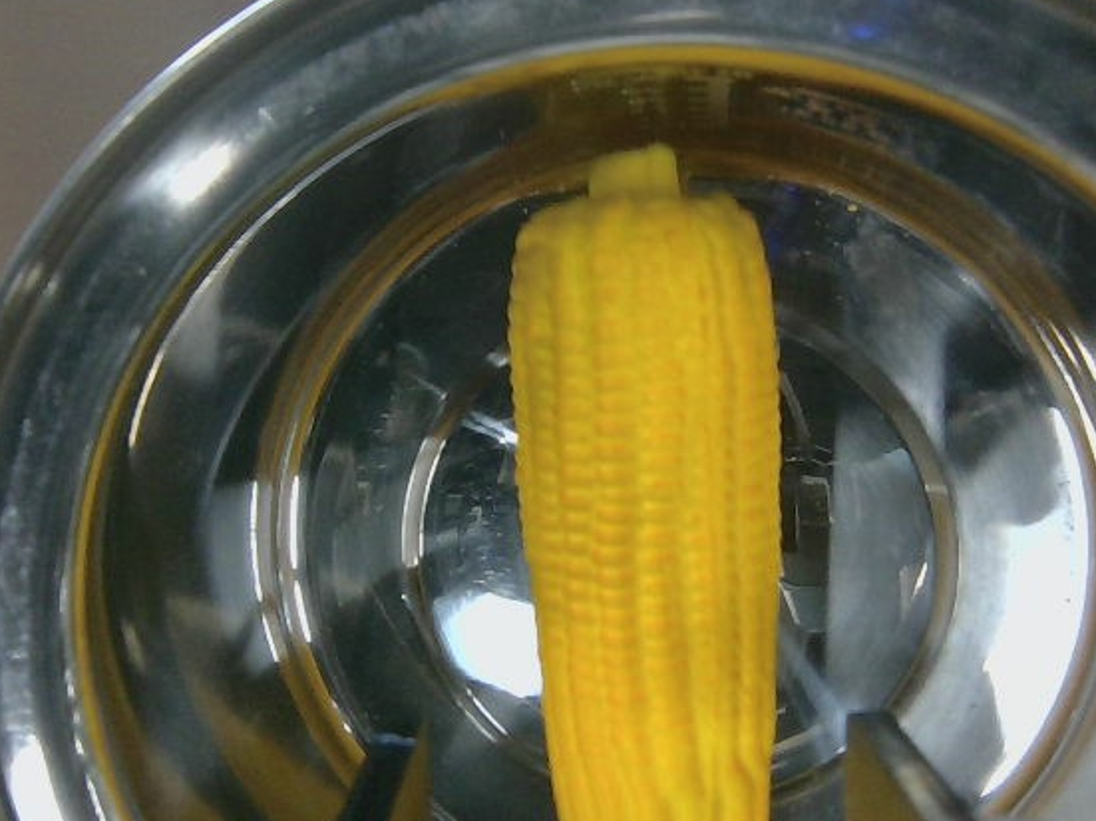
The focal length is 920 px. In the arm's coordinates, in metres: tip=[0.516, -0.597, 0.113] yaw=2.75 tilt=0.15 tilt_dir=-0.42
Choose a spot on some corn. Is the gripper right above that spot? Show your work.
Corn: at (643, 342)
Where the gripper would land: (640, 722)
Error right in the image ~ 0.002 m
Error up in the image ~ 0.072 m
Image right, in the arm's axes = (cos(yaw), sin(yaw)) = (cos(2.75), sin(2.75)) = (-0.924, 0.382)
Image up, in the arm's axes = (-sin(yaw), cos(yaw)) = (-0.382, -0.924)
Move = error right * image right + error up * image up = 0.002 * (-0.924, 0.382) + 0.072 * (-0.382, -0.924) = (-0.029, -0.066) m
New position = tip + move = (0.516, -0.597) + (-0.029, -0.066) = (0.487, -0.663) m
Distance to move = sqrt((-0.029)**2 + (-0.066)**2) = 0.072 m
Lined up (within 0.02 m)? 0.072 >= 0.02, so no
